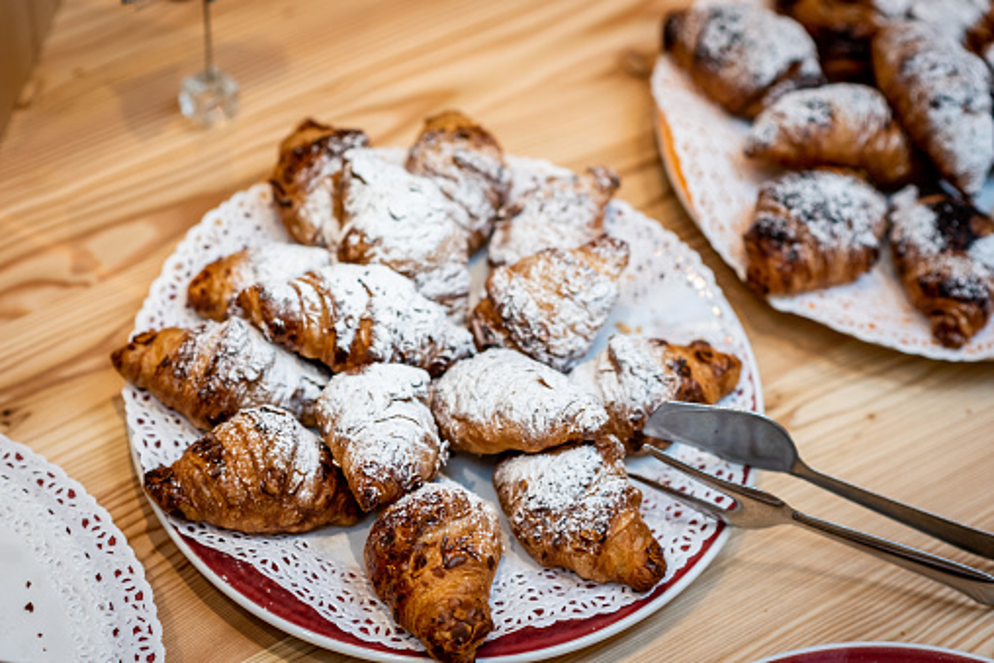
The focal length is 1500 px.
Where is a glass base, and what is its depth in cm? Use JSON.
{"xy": [210, 98], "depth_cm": 84.0}
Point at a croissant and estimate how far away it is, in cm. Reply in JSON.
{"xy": [357, 319], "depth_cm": 66.1}
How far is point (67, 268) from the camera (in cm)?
75.0
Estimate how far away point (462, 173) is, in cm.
74.2
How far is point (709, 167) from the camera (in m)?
0.816
